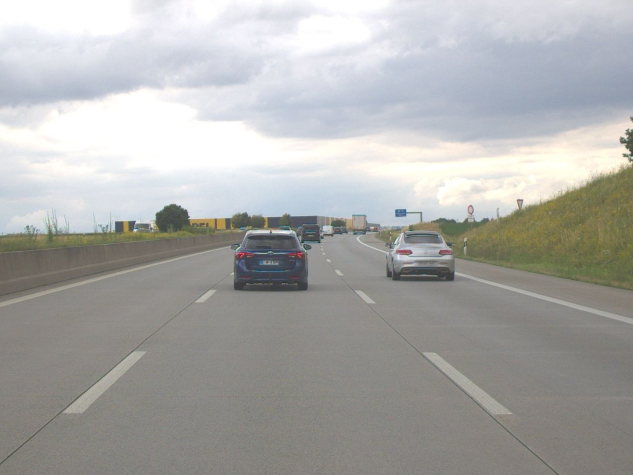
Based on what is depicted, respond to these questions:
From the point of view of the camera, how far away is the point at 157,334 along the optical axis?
69.1 ft

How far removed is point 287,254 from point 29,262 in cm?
616

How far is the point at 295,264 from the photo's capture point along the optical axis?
33314 mm

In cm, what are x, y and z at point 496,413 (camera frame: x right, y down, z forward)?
(148, 144, 1237)

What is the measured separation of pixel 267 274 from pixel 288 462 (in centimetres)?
2366

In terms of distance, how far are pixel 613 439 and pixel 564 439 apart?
0.35 m

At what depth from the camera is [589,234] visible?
229 ft

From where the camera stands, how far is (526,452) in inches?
401

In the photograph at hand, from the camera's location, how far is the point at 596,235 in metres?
67.9

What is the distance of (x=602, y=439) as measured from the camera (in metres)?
10.9

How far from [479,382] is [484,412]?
2.32 metres

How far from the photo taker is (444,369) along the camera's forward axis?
16.1 metres

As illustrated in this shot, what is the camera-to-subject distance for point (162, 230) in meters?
75.0

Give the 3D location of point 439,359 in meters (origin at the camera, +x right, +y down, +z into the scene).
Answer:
(1.42, 1.40, 17.31)

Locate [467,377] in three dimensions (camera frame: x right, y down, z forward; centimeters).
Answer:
(154, 142, 1534)

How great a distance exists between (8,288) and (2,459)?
22.4 metres

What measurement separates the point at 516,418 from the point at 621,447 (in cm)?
172

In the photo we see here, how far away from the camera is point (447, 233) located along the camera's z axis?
4219 cm
